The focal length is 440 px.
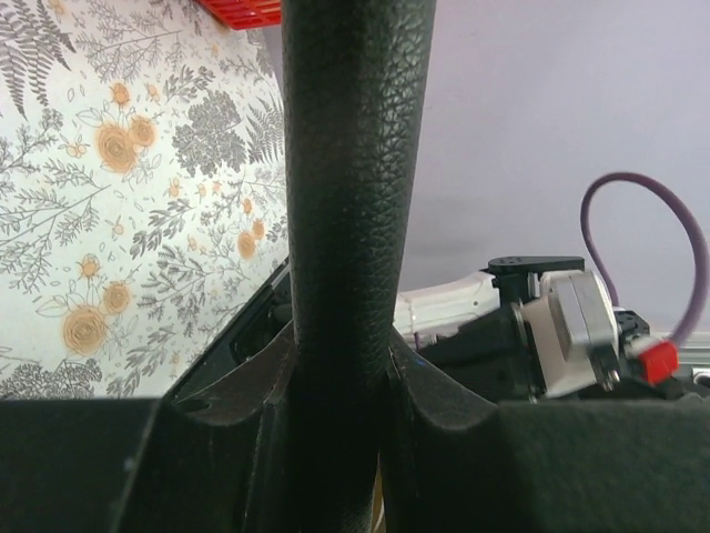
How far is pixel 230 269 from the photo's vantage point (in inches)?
22.11

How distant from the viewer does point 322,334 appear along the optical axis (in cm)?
8.5

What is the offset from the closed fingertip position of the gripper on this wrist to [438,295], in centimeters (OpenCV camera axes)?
(12.5, 1.6, 43.6)

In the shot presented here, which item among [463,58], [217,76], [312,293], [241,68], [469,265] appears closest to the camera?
[312,293]

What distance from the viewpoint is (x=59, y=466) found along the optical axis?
3.1cm

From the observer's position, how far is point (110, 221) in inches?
15.73

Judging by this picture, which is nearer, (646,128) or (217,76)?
(217,76)

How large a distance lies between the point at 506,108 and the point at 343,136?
2.329 feet

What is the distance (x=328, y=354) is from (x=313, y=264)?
1.9 centimetres

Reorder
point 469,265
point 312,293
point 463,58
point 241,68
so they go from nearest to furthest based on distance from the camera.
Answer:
1. point 312,293
2. point 241,68
3. point 463,58
4. point 469,265

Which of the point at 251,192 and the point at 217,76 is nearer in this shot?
the point at 217,76

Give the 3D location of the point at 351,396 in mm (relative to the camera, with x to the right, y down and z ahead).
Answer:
(1, 26, 91)

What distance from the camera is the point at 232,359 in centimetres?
55.3

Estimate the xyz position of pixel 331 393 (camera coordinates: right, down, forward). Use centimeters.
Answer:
(-0.3, 2.5, 9.0)

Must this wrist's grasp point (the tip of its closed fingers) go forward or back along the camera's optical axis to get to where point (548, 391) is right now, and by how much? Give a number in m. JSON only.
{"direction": "forward", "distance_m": 0.116}

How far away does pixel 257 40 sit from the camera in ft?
2.177

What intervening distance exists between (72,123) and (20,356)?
0.197m

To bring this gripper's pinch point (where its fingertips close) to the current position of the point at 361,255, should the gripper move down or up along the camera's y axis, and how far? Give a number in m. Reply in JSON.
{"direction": "up", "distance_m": 0.021}

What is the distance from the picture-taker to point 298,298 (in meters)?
0.085

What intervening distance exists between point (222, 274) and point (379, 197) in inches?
19.71

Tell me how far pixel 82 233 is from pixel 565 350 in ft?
1.254

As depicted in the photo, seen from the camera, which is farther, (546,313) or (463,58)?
(463,58)

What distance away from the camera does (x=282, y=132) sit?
717 millimetres

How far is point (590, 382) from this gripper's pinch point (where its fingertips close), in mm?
186

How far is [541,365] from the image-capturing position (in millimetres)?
269

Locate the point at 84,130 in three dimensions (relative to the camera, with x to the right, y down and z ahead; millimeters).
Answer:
(-231, -124, 380)

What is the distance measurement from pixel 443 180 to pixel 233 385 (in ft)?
2.415
